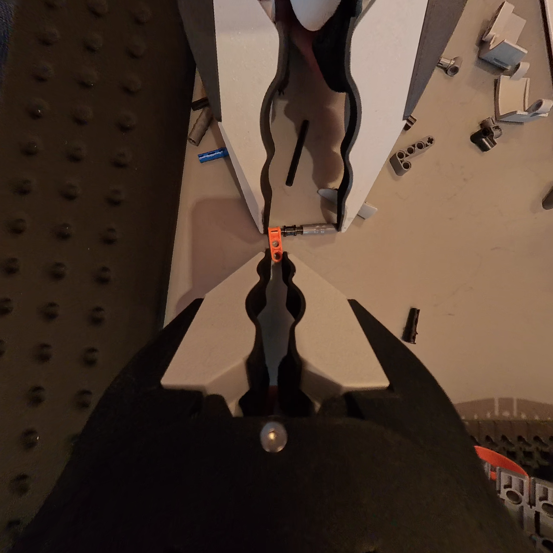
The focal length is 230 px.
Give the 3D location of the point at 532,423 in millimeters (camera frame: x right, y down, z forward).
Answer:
(179, 103, 162)

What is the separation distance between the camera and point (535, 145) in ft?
0.583

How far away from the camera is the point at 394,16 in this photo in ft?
0.268

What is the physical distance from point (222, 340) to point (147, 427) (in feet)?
0.095

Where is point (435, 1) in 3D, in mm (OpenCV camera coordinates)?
(54, -93, 79)

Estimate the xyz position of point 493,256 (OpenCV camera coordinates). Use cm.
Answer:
(15.9, -1.5, 17.0)

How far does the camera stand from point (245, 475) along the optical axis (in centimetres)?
4.4

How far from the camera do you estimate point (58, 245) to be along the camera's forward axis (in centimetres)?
12.5

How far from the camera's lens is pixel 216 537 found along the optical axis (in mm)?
37

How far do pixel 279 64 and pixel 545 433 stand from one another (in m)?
0.276

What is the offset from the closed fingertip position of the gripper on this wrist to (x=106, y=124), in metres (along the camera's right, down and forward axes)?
(-0.096, -0.071, -0.022)

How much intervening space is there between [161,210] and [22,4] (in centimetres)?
13.5

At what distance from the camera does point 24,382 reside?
11.9cm

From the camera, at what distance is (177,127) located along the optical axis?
0.475 ft

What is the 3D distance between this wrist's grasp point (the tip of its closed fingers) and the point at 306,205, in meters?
0.040

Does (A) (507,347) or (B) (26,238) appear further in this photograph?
(A) (507,347)

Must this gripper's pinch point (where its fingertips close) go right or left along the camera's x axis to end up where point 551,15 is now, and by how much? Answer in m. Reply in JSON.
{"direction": "right", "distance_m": 0.214}

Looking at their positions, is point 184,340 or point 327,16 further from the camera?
point 327,16

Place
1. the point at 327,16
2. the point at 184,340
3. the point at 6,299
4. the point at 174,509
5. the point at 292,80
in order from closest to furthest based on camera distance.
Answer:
the point at 174,509
the point at 184,340
the point at 327,16
the point at 6,299
the point at 292,80

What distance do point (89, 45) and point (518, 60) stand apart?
27.9 cm

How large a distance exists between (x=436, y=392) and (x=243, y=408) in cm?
12.0

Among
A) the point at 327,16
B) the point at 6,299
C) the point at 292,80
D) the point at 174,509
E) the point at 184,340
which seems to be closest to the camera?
the point at 174,509

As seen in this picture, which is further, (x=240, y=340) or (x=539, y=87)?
(x=539, y=87)

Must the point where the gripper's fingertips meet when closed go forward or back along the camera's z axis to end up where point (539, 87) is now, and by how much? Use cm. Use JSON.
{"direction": "forward", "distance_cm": 2.8}

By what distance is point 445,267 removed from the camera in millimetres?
166

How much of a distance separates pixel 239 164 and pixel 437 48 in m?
0.090

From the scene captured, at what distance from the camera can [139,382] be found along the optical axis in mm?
63
